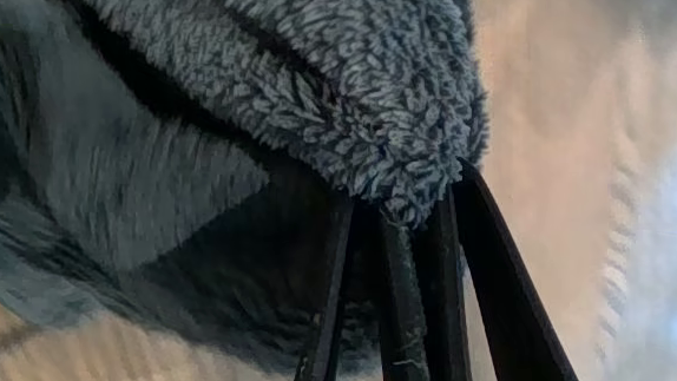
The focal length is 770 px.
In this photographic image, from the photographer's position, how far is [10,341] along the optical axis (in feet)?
0.776

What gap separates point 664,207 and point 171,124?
1.482ft

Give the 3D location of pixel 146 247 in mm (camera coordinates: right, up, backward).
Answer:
(-39, -12, -158)

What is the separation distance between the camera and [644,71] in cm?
43.9

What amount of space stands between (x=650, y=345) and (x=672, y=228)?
0.344 ft

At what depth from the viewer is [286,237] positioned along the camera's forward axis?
5.63 inches

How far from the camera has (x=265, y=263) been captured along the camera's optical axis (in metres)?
0.146

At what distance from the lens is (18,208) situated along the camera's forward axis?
0.645 feet

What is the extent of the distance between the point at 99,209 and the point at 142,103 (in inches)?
0.96

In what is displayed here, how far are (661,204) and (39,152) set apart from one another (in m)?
0.452

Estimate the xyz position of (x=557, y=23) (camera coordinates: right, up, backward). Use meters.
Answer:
(0.103, 0.079, -0.364)

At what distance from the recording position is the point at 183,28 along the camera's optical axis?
0.458 ft

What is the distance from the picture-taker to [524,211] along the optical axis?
0.400 m

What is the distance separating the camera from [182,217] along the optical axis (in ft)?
0.503

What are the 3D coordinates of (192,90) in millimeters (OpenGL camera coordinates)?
(-26, 18, -142)

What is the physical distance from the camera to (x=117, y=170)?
0.521 ft
